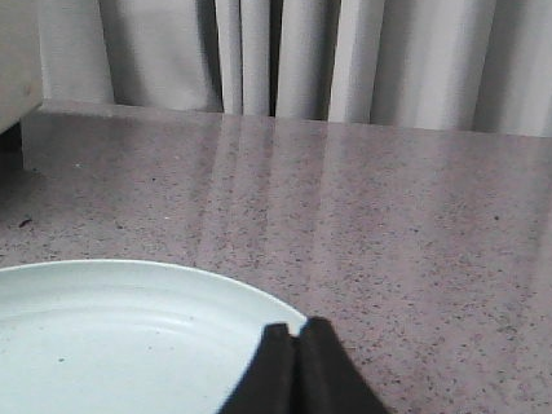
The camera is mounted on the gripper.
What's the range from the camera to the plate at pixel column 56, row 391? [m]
0.244 m

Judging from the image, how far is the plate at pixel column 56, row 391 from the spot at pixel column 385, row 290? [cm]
17.5 cm

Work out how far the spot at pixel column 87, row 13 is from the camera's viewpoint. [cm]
63.4 cm

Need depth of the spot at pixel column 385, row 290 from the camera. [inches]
13.5 in

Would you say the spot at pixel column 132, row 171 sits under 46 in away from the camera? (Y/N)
Y

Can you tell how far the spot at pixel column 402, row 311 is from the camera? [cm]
32.5 cm

